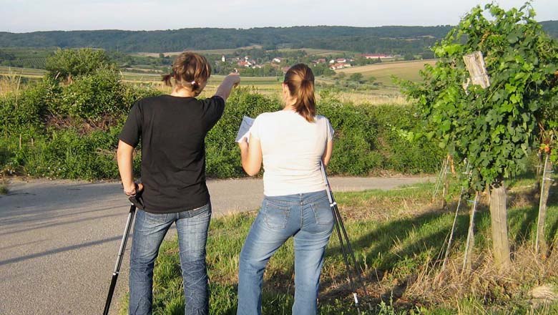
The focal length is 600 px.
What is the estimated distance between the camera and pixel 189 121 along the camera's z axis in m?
3.92

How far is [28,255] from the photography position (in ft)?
21.4

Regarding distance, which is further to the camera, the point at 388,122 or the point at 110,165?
the point at 388,122

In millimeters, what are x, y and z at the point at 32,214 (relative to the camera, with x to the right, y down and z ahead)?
(-3520, 812, 8602)

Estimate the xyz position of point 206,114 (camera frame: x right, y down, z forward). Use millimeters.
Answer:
(-480, -286, 3984)

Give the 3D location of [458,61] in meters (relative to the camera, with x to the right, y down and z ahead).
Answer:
(1.79, -0.96, 5.98)

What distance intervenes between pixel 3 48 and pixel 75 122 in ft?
85.7

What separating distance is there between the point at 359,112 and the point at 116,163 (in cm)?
731

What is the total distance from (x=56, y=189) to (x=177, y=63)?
7.53 meters

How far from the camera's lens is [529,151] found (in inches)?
230

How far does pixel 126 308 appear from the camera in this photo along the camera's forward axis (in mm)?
4906

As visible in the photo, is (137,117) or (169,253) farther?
(169,253)

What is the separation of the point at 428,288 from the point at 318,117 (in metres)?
2.44

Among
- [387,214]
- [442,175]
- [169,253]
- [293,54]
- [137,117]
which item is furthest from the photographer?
[293,54]

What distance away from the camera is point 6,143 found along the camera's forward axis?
11875 millimetres

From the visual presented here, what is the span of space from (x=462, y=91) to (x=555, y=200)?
6434 millimetres

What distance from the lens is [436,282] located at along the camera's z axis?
5703 mm

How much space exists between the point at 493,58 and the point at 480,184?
1249 millimetres

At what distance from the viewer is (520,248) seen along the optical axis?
669 centimetres

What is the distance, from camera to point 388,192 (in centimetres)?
1151

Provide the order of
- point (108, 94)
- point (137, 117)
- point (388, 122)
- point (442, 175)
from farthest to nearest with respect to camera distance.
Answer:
point (388, 122), point (108, 94), point (442, 175), point (137, 117)

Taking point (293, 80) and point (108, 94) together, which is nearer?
point (293, 80)

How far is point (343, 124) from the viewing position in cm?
1645
